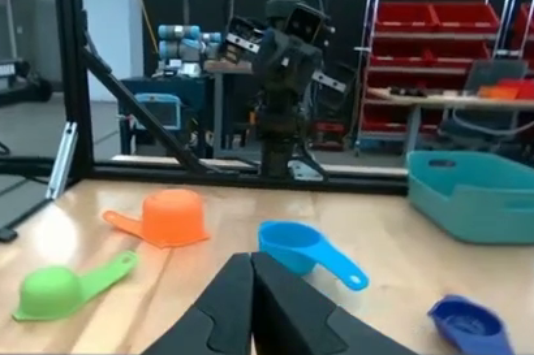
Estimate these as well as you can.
the orange cup at (171, 226) separation from fingertips (centimetres): 41
the blue measuring cup at (292, 241) axial distance ahead of gripper (centimetres): 33
the blue measuring cup at (292, 241) L/R of the gripper: right
